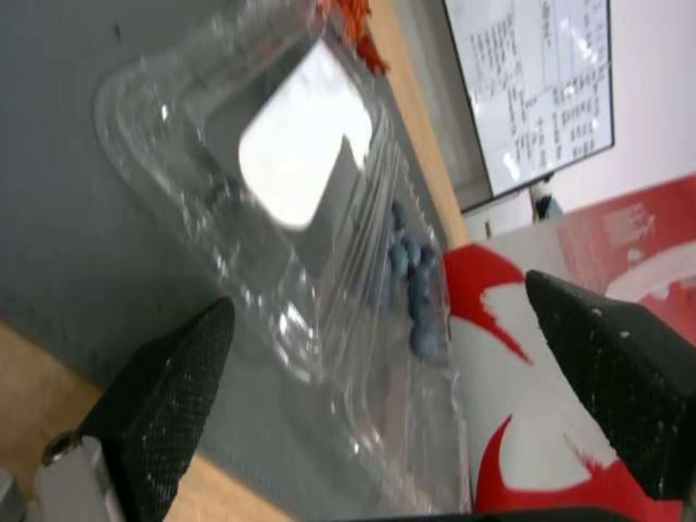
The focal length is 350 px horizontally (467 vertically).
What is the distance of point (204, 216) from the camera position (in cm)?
12.4

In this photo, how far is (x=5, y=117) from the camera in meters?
0.079

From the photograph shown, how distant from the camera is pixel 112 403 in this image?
0.071 metres

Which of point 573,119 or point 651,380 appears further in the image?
point 573,119

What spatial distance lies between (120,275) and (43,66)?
0.043 meters

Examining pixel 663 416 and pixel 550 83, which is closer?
pixel 663 416

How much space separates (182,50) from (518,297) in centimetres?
37.5

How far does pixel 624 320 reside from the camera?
8.3cm

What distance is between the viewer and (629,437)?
0.077 m

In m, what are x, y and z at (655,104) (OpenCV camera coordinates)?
(2.209, -0.861, 2.504)

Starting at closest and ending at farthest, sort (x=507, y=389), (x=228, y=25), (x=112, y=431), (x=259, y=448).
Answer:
(x=112, y=431) < (x=259, y=448) < (x=228, y=25) < (x=507, y=389)

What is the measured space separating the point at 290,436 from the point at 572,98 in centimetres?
299.8

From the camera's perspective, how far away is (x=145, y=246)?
102mm

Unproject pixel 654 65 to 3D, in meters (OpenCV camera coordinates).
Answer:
(2.077, -1.009, 2.367)

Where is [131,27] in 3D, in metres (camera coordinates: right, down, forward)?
(-0.070, -0.057, 0.113)

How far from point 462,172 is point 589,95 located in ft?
3.531

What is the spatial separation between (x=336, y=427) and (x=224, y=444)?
0.224 ft

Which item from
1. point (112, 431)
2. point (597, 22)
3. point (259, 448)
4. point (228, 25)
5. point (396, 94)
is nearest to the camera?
point (112, 431)

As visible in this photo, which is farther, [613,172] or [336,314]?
[613,172]

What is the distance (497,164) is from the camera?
2.880m

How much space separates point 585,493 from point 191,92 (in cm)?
38.7

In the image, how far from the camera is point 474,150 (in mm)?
3143

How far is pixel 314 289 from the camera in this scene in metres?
0.176
